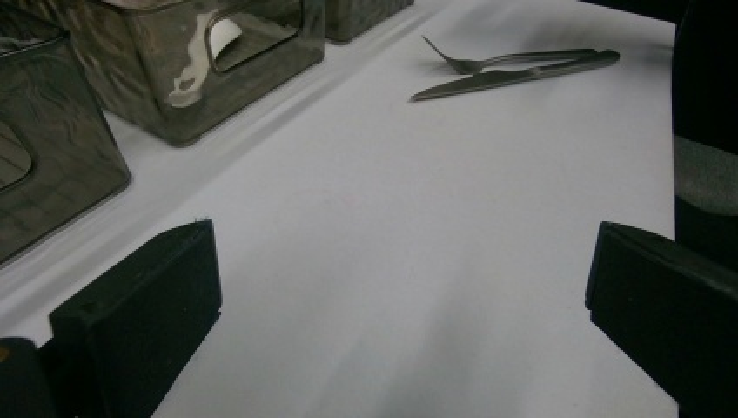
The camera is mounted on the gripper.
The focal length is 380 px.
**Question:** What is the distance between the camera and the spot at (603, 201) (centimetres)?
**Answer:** 22 cm

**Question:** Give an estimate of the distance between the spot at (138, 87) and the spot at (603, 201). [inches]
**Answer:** 11 in

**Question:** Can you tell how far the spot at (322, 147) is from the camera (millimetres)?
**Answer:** 235 mm

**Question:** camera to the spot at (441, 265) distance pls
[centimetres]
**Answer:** 18 cm

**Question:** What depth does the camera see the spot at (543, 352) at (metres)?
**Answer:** 0.16 m

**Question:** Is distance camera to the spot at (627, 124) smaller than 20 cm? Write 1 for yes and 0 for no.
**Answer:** 0

